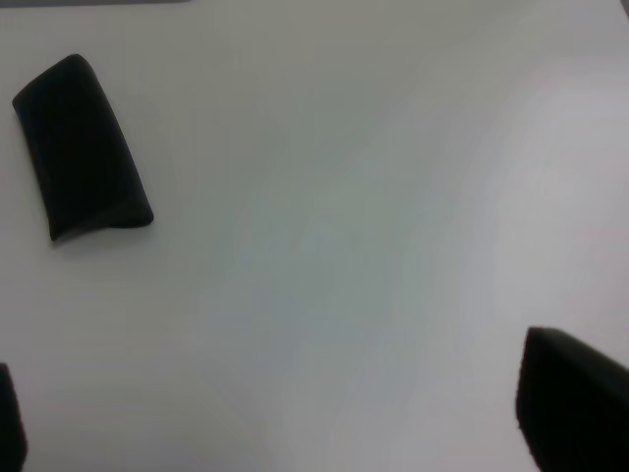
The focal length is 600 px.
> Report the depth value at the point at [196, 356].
Approximately 392 millimetres.
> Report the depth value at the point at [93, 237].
Approximately 445 millimetres.
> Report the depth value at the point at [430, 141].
Approximately 493 millimetres.
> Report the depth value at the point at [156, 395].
Approximately 379 millimetres.
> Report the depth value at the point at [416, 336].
Approximately 397 millimetres.
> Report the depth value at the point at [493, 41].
Approximately 559 millimetres.
